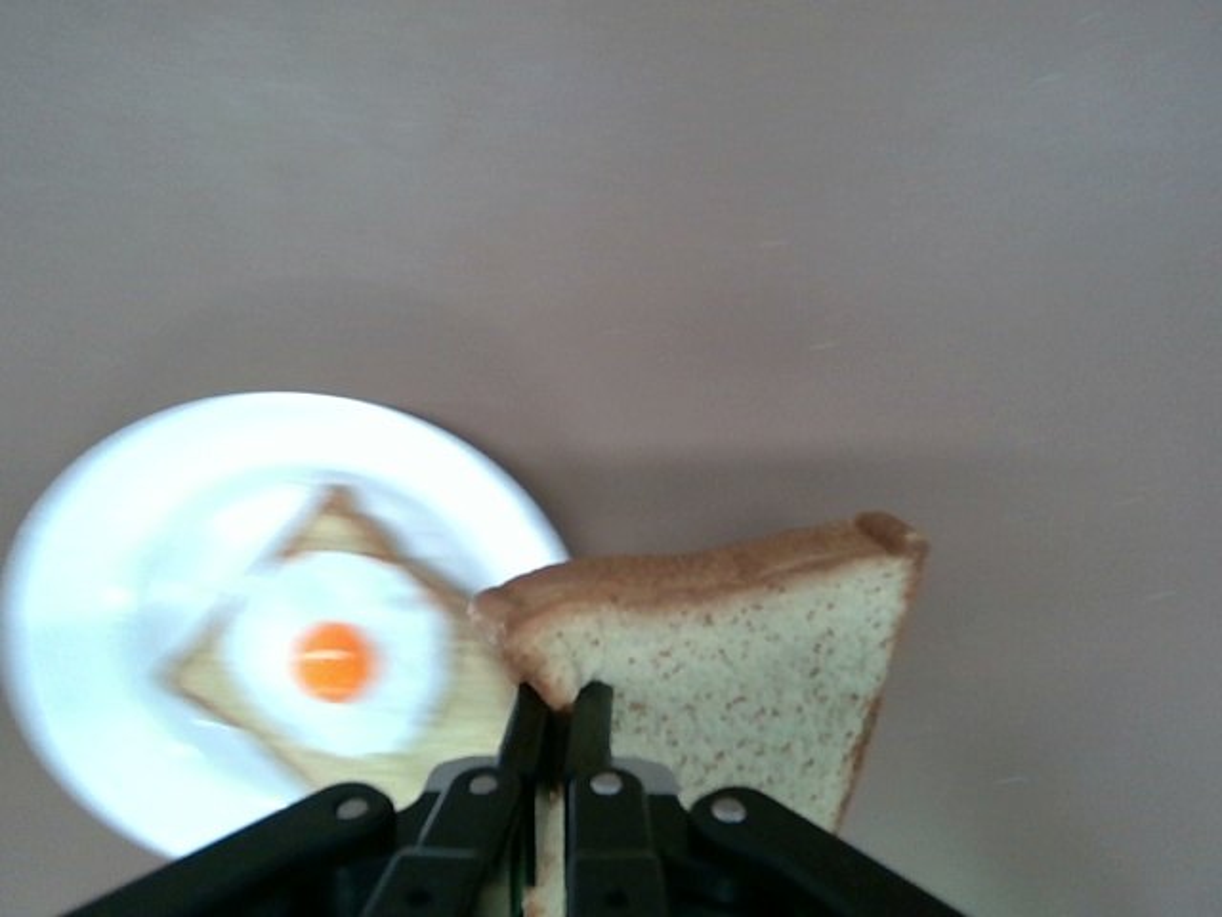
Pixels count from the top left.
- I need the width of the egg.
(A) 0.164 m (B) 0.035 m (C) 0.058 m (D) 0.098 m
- (D)
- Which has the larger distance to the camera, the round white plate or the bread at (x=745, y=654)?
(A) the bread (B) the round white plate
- (B)
